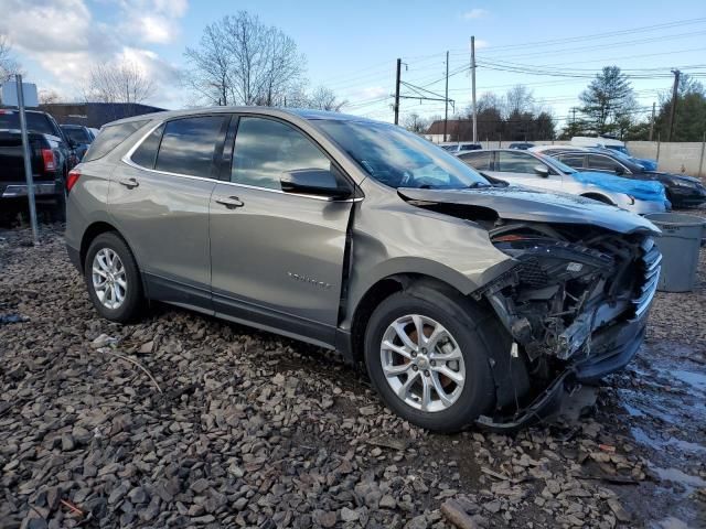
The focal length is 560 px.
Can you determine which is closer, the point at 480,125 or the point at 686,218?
the point at 686,218

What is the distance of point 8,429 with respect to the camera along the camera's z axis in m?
3.01

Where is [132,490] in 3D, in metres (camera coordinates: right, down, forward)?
(-0.98, 1.01, 2.51)

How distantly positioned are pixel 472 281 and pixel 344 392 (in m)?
1.26

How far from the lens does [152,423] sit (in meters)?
3.10

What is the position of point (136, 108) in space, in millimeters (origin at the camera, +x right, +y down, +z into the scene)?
(-15376, -11073, 39750)

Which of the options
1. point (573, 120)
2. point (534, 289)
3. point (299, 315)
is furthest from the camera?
point (573, 120)

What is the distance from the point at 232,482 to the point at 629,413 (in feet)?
7.88

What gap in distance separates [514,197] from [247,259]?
1.73 meters

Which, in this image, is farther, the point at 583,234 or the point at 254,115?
the point at 254,115

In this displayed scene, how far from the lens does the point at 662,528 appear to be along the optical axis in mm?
2391

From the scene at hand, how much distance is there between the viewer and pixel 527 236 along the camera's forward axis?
2.80m

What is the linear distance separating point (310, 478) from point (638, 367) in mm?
2781

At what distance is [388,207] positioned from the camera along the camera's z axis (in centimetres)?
314

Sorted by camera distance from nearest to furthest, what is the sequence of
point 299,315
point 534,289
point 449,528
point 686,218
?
point 449,528, point 534,289, point 299,315, point 686,218

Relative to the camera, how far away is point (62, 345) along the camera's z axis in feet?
13.7

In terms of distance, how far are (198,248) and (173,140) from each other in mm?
958

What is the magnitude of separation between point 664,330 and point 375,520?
3849 millimetres

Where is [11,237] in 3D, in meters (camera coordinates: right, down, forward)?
(-5.57, -0.44, 9.14)

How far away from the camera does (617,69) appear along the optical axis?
65938 mm

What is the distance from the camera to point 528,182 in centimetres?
1033

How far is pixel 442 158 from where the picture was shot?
4281 mm
